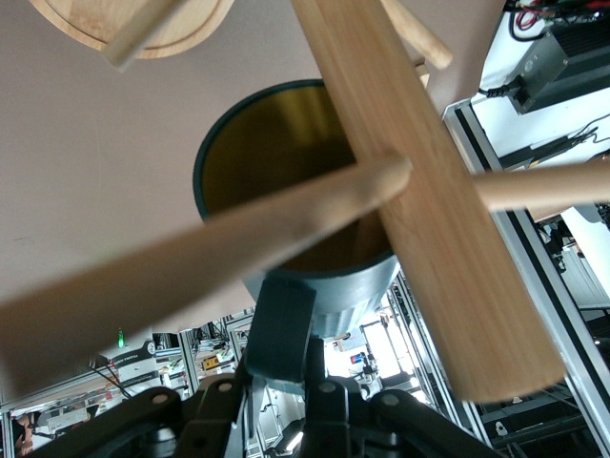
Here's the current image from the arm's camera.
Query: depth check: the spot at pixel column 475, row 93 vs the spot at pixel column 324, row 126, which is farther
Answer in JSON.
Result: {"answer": "spot at pixel column 475, row 93"}
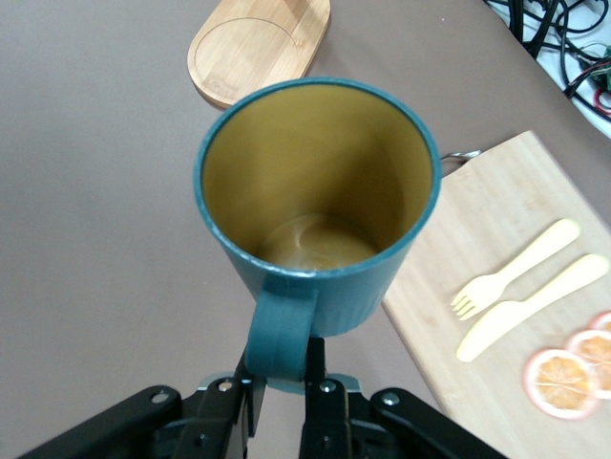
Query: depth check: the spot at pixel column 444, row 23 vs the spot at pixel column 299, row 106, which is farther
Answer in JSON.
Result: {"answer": "spot at pixel column 444, row 23"}
